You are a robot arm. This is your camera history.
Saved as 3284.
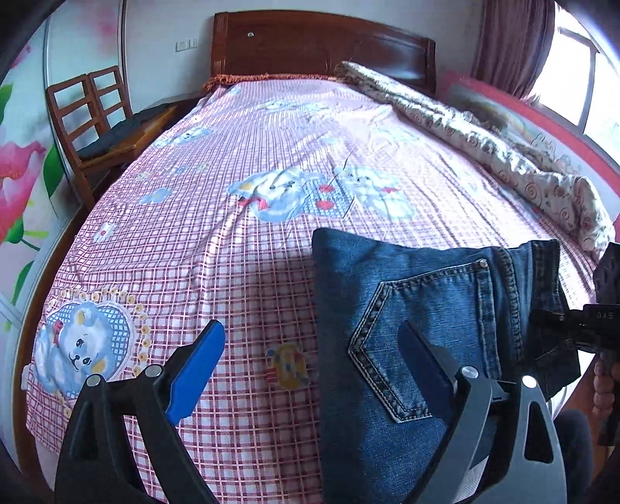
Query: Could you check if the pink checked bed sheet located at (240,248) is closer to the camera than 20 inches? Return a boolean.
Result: True
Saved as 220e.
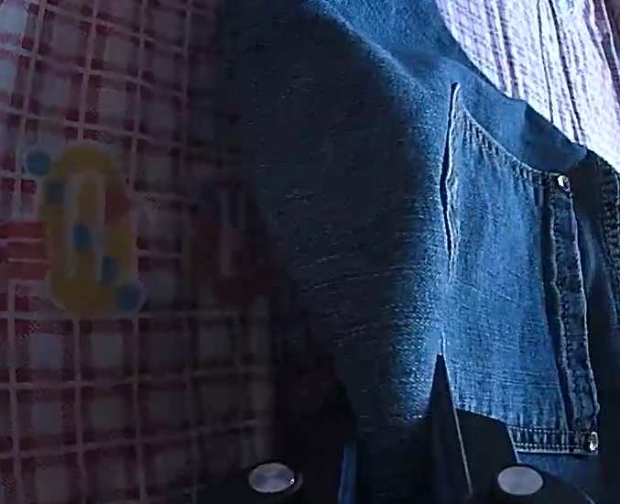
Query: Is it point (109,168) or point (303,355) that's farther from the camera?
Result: point (303,355)
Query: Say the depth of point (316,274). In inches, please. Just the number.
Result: 4.5
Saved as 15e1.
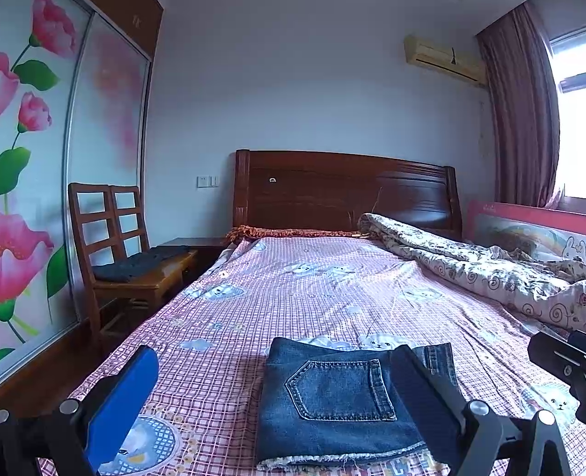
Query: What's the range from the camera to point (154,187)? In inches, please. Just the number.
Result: 81.0
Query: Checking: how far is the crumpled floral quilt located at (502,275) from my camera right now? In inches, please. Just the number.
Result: 31.0
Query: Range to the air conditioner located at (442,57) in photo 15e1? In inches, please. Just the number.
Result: 72.0
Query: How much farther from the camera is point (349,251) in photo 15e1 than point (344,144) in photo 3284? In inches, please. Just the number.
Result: 33.2
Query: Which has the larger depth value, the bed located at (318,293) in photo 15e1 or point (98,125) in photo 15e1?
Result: point (98,125) in photo 15e1
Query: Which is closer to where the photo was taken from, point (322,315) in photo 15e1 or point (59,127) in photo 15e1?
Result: point (322,315) in photo 15e1
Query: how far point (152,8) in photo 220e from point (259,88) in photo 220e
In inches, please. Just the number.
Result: 2.1
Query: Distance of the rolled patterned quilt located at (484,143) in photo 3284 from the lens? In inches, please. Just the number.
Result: 23.0
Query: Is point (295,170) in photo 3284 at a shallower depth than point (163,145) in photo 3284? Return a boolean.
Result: True
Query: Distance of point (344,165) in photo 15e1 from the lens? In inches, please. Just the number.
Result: 81.5
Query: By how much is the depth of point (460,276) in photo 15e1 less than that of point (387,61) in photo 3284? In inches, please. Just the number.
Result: 16.0
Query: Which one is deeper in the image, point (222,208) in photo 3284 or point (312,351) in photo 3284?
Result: point (222,208) in photo 3284
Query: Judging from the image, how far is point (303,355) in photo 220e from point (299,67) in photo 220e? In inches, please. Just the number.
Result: 3.6
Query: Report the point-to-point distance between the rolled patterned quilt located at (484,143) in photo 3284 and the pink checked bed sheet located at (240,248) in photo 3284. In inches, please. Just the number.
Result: 33.3
